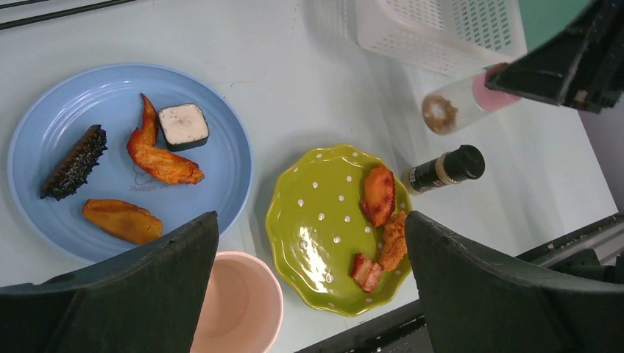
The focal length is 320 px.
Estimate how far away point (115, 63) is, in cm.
32.7
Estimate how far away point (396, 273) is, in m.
0.38
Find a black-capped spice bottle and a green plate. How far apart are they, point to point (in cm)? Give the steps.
Black-capped spice bottle: pixel (458, 165), depth: about 35.3 cm
Green plate: pixel (319, 229), depth: about 36.5 cm
Difference across the image: about 17.1 cm
Depth difference = 36.5 - 35.3 = 1.2 cm
Straight-line distance = sqrt(difference across the image^2 + depth difference^2) = sqrt(17.1^2 + 1.2^2) = 17.1 cm
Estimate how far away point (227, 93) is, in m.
0.37
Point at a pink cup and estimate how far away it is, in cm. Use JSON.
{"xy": [239, 323], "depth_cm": 30.8}
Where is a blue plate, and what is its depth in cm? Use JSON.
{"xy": [96, 98], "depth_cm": 30.1}
